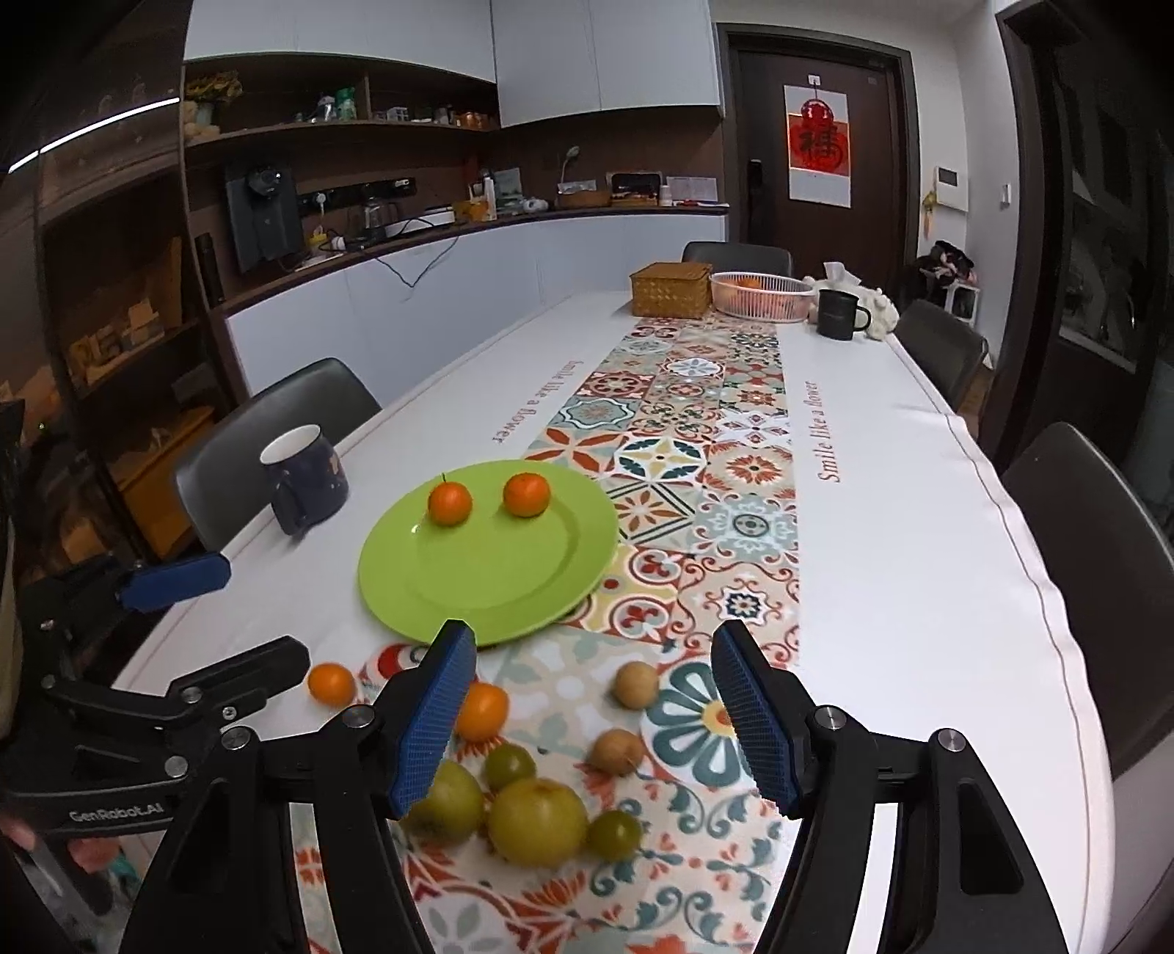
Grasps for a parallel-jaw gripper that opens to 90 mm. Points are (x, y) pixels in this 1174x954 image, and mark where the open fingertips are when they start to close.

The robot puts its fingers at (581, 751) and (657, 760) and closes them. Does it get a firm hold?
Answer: Yes

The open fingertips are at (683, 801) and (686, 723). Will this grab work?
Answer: No

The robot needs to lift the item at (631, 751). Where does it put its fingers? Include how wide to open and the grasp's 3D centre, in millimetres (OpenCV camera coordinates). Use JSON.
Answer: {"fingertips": [[575, 761], [661, 754]], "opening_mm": 47, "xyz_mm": [14, 140, 222]}

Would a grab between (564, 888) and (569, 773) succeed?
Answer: Yes

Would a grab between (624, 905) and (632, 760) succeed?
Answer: No

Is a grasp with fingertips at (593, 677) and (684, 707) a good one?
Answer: Yes

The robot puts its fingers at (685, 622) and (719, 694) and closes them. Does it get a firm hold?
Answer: No

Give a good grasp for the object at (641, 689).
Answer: [[597, 693], [675, 693]]

